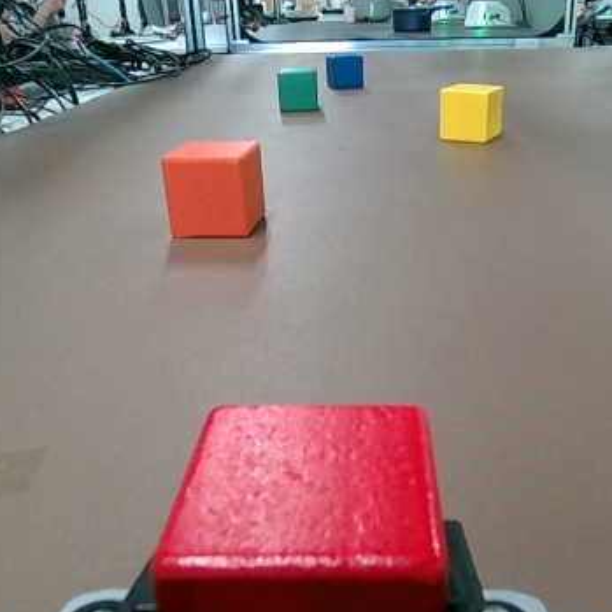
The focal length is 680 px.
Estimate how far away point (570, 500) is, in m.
0.193
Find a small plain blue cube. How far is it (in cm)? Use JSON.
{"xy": [342, 67], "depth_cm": 106.6}
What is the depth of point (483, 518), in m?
0.188
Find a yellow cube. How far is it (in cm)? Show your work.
Pixel: (470, 106)
Edge pixels: (441, 113), (502, 113)
Apparent size = 502 - 441 = 61 px
Actual size: about 6.1 cm
Distance = focal length * actual size / apparent size = 680 * 6.1 / 61 = 68.0 cm
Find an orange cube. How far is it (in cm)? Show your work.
Pixel: (214, 177)
Edge pixels: (166, 190), (262, 187)
Apparent size = sqrt((262 - 166)^2 + (190 - 187)^2) = 96 px
Actual size: about 5.8 cm
Distance = focal length * actual size / apparent size = 680 * 5.8 / 96 = 41.1 cm
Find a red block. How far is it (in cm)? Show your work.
Pixel: (300, 562)
Edge pixels: (155, 559), (446, 559)
Apparent size = 446 - 155 = 291 px
Actual size: about 4.8 cm
Distance = focal length * actual size / apparent size = 680 * 4.8 / 291 = 11.2 cm
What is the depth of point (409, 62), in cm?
148.1
